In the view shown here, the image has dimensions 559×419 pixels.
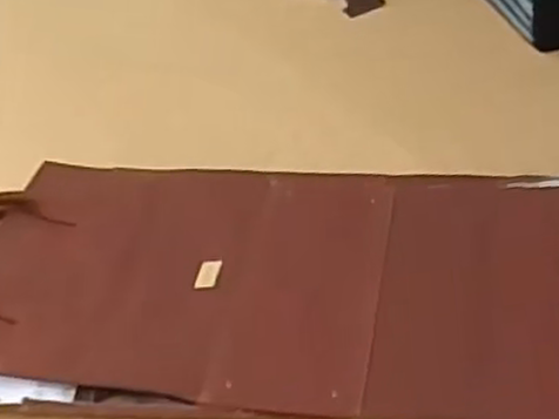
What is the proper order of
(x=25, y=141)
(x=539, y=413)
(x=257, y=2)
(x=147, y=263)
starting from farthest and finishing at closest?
1. (x=257, y=2)
2. (x=25, y=141)
3. (x=147, y=263)
4. (x=539, y=413)

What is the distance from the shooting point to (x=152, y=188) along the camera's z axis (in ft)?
2.527

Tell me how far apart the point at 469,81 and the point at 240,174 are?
0.882 ft

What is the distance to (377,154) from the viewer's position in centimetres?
78.7

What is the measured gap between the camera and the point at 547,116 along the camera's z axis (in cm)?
81.6

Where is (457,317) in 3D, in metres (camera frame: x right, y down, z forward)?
(0.131, 0.079, 0.622)

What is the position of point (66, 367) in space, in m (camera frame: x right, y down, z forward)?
(-0.147, 0.110, 0.629)

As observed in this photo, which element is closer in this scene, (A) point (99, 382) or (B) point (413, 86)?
(A) point (99, 382)

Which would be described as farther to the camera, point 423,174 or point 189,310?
point 423,174

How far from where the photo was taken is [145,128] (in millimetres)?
848

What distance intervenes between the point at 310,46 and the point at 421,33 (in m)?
0.127

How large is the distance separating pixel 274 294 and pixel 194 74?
33.0 centimetres

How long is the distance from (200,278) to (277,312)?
7.2cm

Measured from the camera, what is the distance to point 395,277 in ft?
2.168

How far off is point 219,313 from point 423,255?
0.164 metres

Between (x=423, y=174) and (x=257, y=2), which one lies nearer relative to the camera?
(x=423, y=174)

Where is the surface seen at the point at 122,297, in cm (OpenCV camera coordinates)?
(-11.7, 6.6, 67.5)

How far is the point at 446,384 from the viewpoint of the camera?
586mm

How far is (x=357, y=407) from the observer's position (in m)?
0.587

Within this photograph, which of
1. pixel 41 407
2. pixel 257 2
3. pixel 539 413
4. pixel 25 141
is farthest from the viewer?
pixel 257 2

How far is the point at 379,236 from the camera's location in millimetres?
694

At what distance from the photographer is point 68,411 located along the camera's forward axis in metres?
0.614

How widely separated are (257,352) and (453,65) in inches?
16.31
